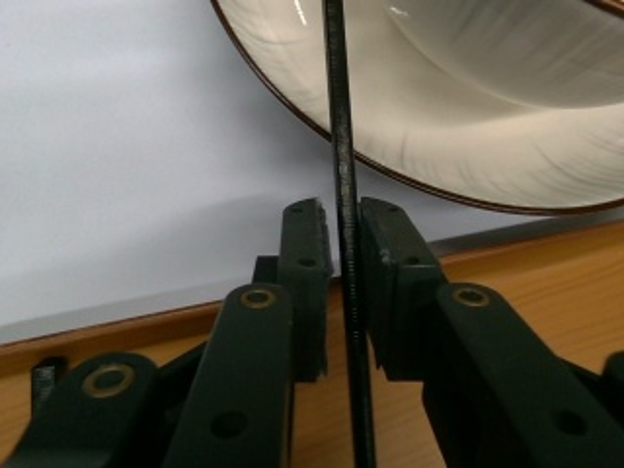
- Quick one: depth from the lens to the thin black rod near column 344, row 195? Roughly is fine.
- Approximately 9 centimeters.
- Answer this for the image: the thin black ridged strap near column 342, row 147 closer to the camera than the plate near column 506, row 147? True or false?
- True.
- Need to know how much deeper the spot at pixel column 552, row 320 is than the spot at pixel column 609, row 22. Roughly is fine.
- The gap is 6 centimeters.
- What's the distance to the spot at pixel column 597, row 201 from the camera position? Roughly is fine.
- Around 11 centimeters.
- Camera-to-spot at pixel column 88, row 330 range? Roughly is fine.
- That's 10 centimeters.
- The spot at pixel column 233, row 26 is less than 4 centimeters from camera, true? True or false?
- False.
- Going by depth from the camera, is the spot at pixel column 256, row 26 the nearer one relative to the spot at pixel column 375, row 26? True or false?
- True.
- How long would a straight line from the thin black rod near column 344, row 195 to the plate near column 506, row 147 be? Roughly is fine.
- I get 7 centimeters.
